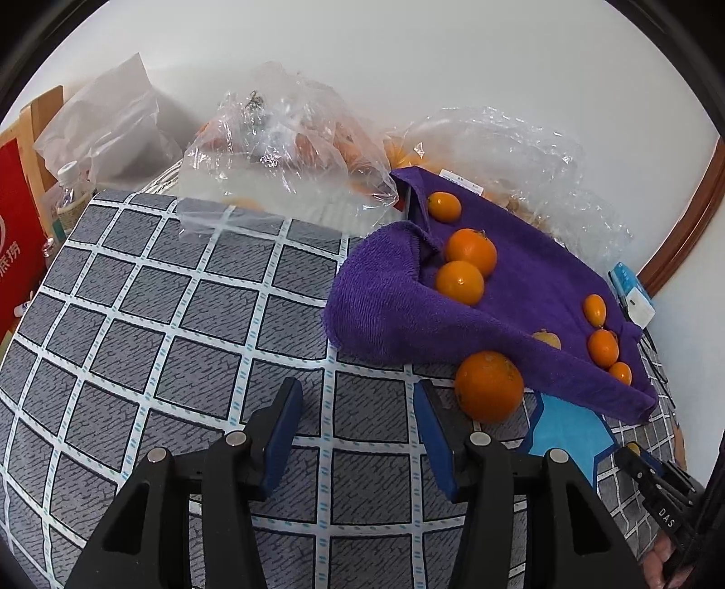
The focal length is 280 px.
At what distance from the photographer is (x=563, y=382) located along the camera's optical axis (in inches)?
5.94

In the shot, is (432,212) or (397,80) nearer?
(432,212)

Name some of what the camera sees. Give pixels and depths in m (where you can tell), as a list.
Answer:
- blue-and-white box (632, 295)
- bottle (68, 190)
- red box (18, 227)
- purple towel (521, 290): 0.233 m

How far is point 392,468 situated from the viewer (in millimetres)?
112

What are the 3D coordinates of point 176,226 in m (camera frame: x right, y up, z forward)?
(-0.119, 0.058, 0.149)

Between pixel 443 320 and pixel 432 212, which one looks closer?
pixel 443 320

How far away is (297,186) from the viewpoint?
0.659 feet

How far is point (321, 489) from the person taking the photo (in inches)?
3.82

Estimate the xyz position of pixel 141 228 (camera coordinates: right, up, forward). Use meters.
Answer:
(-0.145, 0.057, 0.139)

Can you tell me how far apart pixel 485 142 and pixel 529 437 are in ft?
1.164

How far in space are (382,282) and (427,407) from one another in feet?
0.200

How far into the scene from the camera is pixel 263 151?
193 millimetres

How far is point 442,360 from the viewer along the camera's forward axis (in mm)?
149

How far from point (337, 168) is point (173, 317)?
0.174m

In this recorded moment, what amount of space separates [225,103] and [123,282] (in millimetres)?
192

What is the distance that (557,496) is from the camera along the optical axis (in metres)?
0.046

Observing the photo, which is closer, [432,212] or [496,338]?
[496,338]

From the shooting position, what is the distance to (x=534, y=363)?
14.4 centimetres
